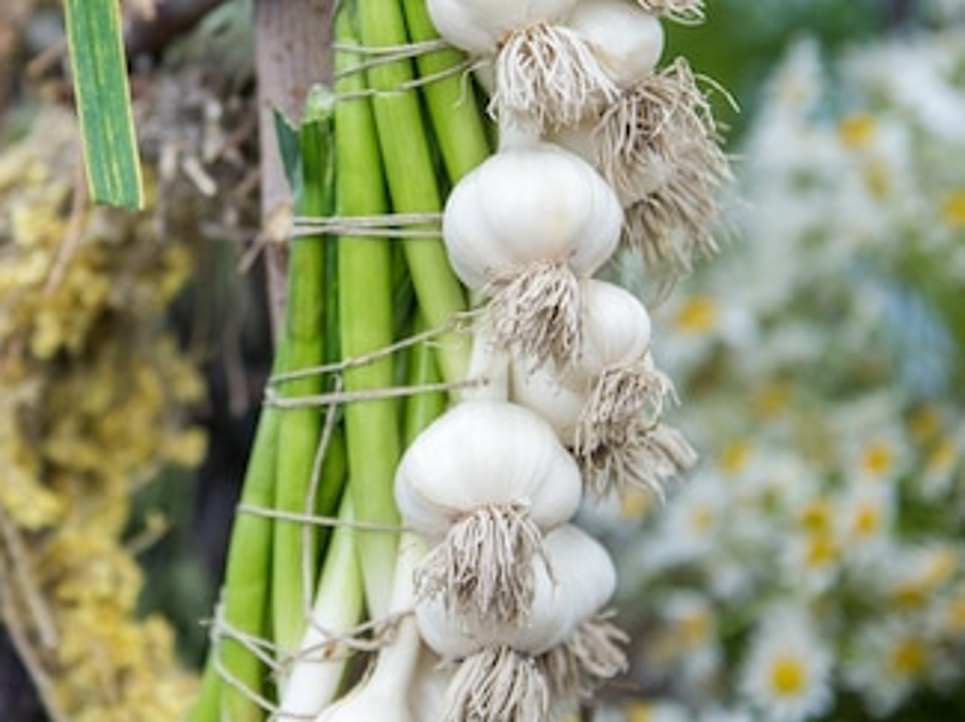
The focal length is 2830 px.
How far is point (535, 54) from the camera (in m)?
0.70
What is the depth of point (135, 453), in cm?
96.8
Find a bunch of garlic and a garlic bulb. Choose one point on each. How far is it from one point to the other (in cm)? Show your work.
Bunch of garlic: at (461, 563), depth ≈ 69.4 cm
Garlic bulb: at (532, 242), depth ≈ 70.1 cm
Difference in the image plane ≈ 8.1 cm
Depth difference = 70.1 − 69.4 = 0.7 cm
Straight-line distance = √(difference in the image plane² + depth difference²) = √(8.1² + 0.7²) = 8.1 cm
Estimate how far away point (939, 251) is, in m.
1.24
